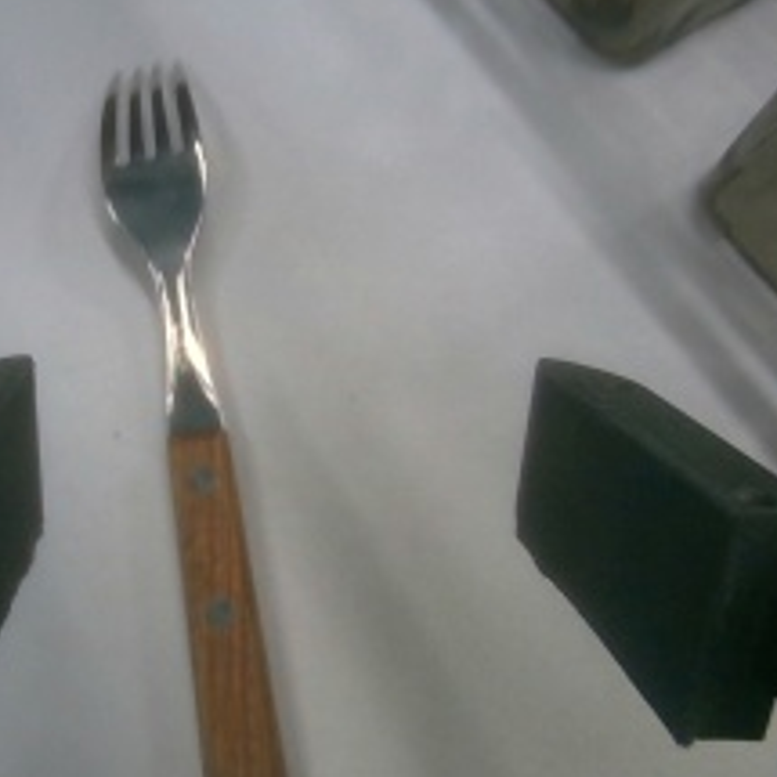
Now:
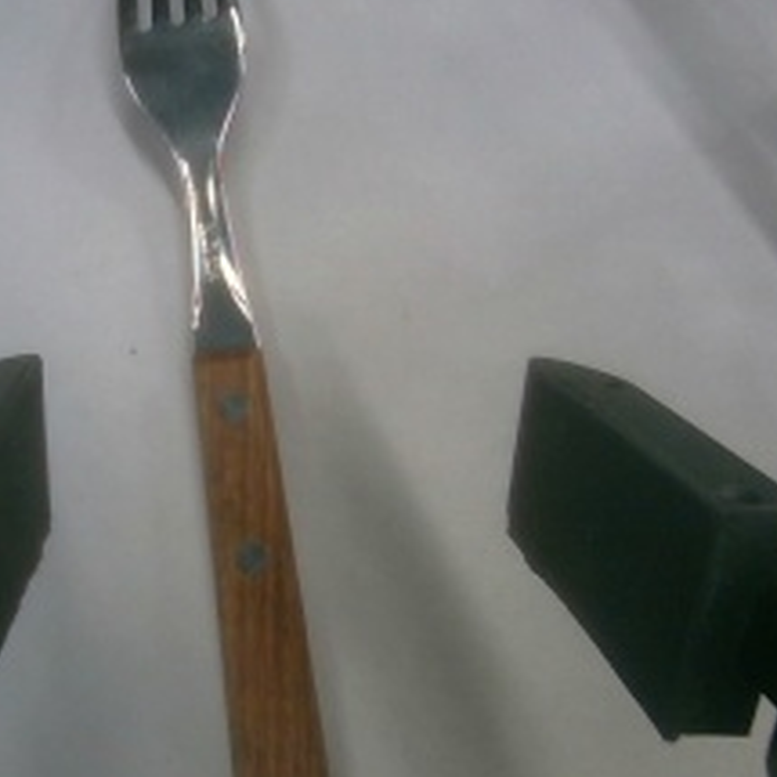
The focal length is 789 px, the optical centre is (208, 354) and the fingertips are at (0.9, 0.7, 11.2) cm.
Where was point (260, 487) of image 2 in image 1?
[226, 550]
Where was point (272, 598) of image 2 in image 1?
[239, 648]
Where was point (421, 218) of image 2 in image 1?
[362, 314]
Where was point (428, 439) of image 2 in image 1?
[376, 503]
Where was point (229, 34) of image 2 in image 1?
[193, 165]
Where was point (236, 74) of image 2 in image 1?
[200, 197]
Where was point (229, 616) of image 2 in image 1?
[201, 665]
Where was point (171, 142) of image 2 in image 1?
[147, 255]
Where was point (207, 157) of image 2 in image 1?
[178, 266]
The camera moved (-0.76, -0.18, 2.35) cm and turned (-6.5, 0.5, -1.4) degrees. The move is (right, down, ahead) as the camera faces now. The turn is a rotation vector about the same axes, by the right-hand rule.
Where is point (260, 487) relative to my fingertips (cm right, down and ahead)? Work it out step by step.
In image 1: (226, 550)
Lens distortion: small
Without the rotation = (226, 550) rotated by (6.5, -0.5, 1.4) degrees = (215, 457)
Shift in x = 215 − 260 = -45 px
Pixels from centre = 215 − 208 = 7 px
Depth = (focal length × move right − pixels from centre × move ahead) ÷ shift = (789 × (-0.76) − 7 × 2.35) ÷ (-45) = (-599.64 − 16.45) ÷ (-45) = -616.09 ÷ (-45) = 13.7 cm
Right of the camera = (x − centre x) × depth ÷ focal length = (260 − 208) × 13.7 ÷ 789 = 0.9 cm
Down from the camera = (y − centre y) × depth ÷ focal length = (487 − 354) × 13.7 ÷ 789 = 2.3 cm
From the fingertips = (right, down, depth) − fingertips = (0.9, 2.3, 13.7) − (0.9, 0.7, 11.2) = (0.0, 1.6, 2.5) cm
Between the fingers? no
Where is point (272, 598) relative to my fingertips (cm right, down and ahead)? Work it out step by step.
In image 1: (239, 648)
Lens distortion: small
Without the rotation = (239, 648) rotated by (6.5, -0.5, 1.4) degrees = (225, 550)
Shift in y = 550 − 598 = -48 px
Pixels from centre = 550 − 354 = 196 px
Depth = (focal length × move down − pixels from centre × move ahead) ÷ shift = (789 × (-0.18) − 196 × 2.35) ÷ (-48) = (-142.02 − 460.6) ÷ (-48) = -602.62 ÷ (-48) = 12.6 cm
Right of the camera = (x − centre x) × depth ÷ focal length = (272 − 208) × 12.6 ÷ 789 = 1.0 cm
Down from the camera = (y − centre y) × depth ÷ focal length = (598 − 354) × 12.6 ÷ 789 = 3.9 cm
From the fingertips = (right, down, depth) − fingertips = (1.0, 3.9, 12.6) − (0.9, 0.7, 11.2) = (0.1, 3.2, 1.4) cm
Between the fingers? no
